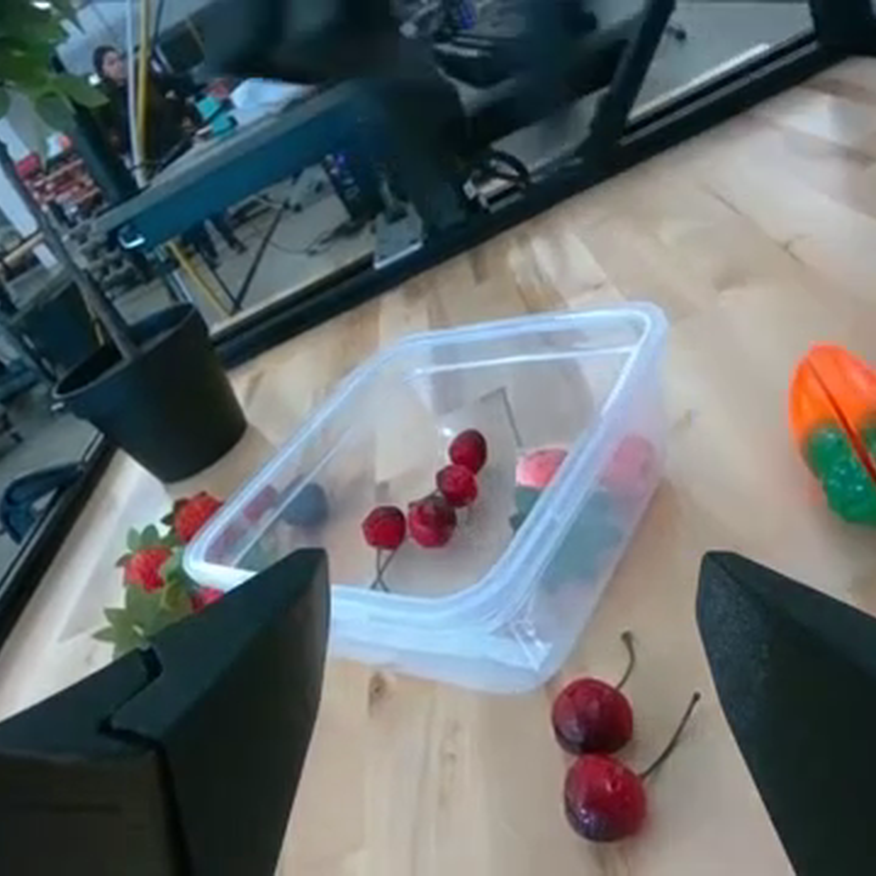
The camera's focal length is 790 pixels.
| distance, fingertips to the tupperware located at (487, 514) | 10.2 inches |
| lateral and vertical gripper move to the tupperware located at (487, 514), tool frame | right by 0.4 inches and down by 4.0 inches |
